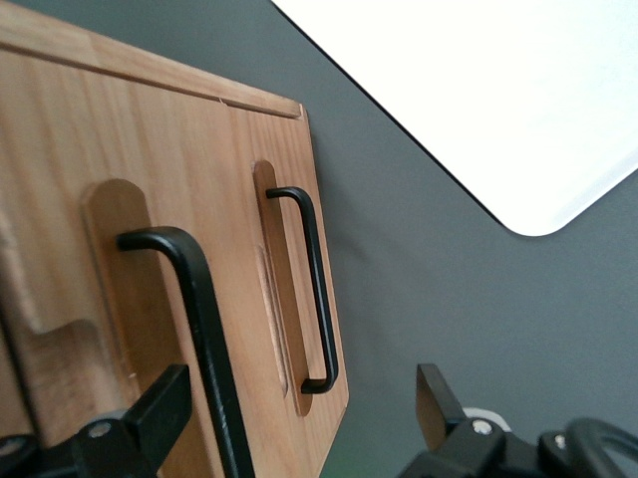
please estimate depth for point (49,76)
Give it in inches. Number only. 5.2
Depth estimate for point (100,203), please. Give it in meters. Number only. 0.143
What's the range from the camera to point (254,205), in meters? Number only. 0.271
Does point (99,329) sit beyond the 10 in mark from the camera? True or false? false
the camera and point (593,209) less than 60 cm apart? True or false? true
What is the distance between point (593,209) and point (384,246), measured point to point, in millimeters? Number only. 190
